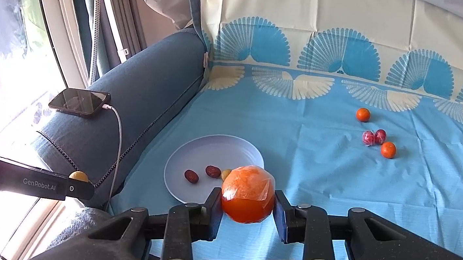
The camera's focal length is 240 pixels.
How wide should I open the fingers to get around the plastic-wrapped orange at (247, 189)?
1. 28 mm
2. 46 mm
Answer: 1
which one is more distant the plastic-wrapped orange at (247, 189) or the blue cloth at (445, 187)
1. the blue cloth
2. the plastic-wrapped orange
Answer: 1
What is the direct line distance between the orange fruit at (387, 147) and the blue cloth at (445, 187)?
1. 168 mm
2. 59 mm
3. 284 mm
4. 99 mm
Answer: 1
camera to the orange fruit at (387, 147) distance pls
1. 101 mm
2. 169 mm
3. 476 mm
4. 284 mm
Answer: 3
